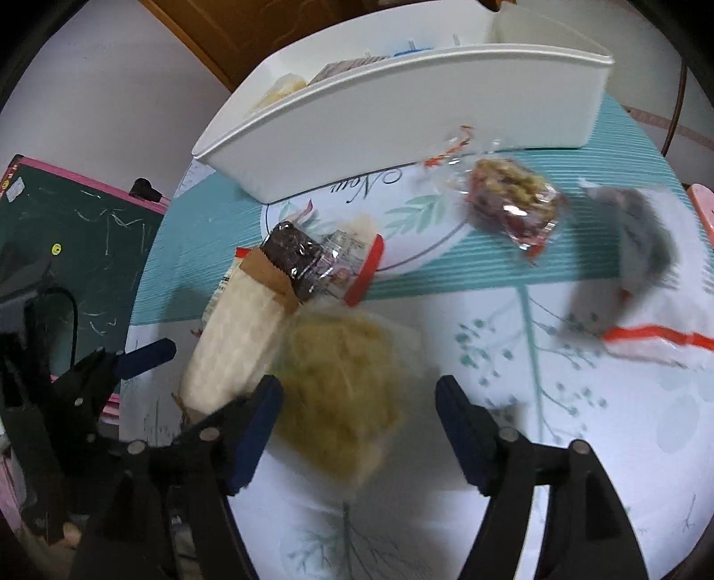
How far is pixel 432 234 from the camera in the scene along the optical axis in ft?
0.505

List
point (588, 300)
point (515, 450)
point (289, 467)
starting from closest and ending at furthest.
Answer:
point (515, 450) → point (588, 300) → point (289, 467)

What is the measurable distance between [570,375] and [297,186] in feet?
0.740

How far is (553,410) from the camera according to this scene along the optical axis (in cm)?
9.8

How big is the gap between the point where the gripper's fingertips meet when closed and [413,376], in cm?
2.7

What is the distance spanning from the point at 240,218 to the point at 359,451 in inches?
9.26

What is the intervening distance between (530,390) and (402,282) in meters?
0.090

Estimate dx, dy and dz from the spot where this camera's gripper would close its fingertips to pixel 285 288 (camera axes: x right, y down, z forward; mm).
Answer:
(-39, -46, 11)

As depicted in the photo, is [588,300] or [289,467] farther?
[289,467]

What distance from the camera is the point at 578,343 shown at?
102 millimetres

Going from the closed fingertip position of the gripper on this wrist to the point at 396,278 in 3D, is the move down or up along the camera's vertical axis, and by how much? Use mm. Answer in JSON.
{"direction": "up", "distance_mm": 53}

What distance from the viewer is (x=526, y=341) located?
11.5cm

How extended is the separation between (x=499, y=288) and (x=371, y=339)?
2.86 inches

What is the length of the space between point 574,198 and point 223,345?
0.236 meters

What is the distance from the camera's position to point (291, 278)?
164 mm

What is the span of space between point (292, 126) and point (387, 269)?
110 millimetres

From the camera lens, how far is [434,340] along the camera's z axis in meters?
0.134

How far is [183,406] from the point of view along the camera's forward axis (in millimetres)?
155

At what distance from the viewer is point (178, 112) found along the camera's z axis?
0.779 metres

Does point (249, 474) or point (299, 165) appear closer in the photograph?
point (249, 474)

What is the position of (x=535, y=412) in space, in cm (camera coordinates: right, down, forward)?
(8.4, 5.0, 10.2)

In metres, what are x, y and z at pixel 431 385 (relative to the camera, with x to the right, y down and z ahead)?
(0.036, 0.039, 0.128)

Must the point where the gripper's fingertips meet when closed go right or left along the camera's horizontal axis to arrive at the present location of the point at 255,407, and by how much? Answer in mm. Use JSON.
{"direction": "left", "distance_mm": 38}

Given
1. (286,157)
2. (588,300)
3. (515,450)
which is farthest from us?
(286,157)

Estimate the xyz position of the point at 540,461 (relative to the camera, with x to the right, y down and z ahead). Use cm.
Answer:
(5.7, 4.8, 6.1)

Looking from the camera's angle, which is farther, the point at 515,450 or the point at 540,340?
the point at 540,340

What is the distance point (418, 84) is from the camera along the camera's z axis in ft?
0.360
